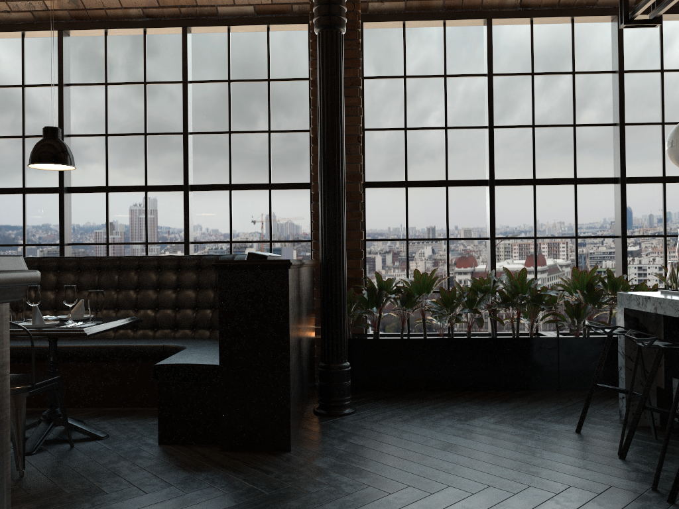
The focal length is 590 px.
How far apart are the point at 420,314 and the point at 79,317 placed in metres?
3.05

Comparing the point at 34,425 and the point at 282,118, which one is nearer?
the point at 34,425

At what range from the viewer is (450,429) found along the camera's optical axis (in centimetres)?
393

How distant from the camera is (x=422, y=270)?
5.68m

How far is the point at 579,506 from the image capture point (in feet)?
8.85

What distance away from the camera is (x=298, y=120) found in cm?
573

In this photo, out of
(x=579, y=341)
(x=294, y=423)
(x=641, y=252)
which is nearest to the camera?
(x=294, y=423)

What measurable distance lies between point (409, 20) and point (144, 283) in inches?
137

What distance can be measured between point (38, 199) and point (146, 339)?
210 centimetres

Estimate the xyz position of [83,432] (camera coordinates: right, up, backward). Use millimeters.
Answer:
(-1663, -1155, -3816)

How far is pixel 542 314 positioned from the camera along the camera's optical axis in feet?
18.5

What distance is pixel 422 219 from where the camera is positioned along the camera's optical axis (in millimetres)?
5684

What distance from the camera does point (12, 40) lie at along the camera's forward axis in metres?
5.84

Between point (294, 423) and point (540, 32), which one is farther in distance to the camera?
point (540, 32)

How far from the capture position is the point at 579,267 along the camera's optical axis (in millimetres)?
5625

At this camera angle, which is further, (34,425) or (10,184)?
(10,184)

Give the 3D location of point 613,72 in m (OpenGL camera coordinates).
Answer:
(2.62, 1.74, -5.62)

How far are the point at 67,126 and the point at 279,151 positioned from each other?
2.12 m

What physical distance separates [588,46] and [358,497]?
15.8 feet

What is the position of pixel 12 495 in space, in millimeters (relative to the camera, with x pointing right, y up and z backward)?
(-1615, -1192, -2908)

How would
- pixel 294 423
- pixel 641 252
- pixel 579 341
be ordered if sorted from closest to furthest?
pixel 294 423
pixel 579 341
pixel 641 252

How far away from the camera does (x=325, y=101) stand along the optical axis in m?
4.40

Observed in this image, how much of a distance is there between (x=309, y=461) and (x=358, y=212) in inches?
106
